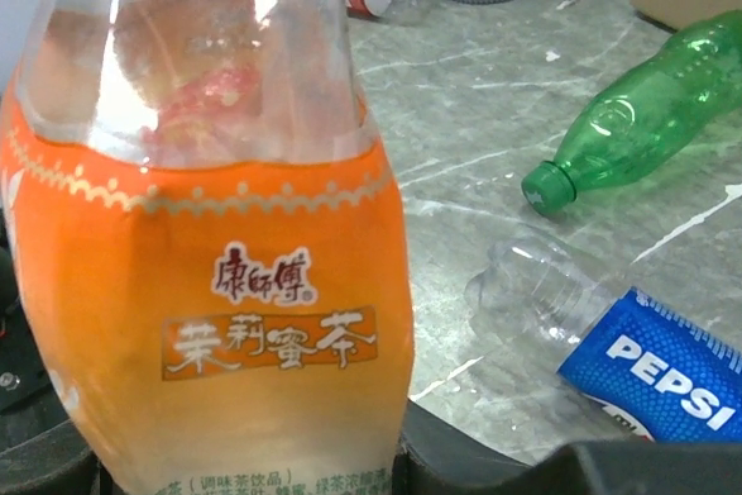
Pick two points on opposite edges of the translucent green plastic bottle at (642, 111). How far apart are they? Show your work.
Real size ≈ 5.6 cm
Edges: (618, 80), (675, 152)
Size in the image = √((675 − 618)² + (152 − 80)²) = 92 px
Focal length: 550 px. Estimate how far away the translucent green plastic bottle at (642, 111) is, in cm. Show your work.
Distance from the camera = focal length × real size / size in the image = 550 × 5.6 / 92 = 33.5 cm
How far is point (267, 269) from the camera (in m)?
0.063
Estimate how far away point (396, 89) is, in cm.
46.2
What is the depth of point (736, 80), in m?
0.322
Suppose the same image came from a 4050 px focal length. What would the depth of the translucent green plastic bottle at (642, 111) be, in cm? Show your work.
Distance from the camera = focal length × real size / size in the image = 4050 × 5.6 / 92 = 246.5 cm
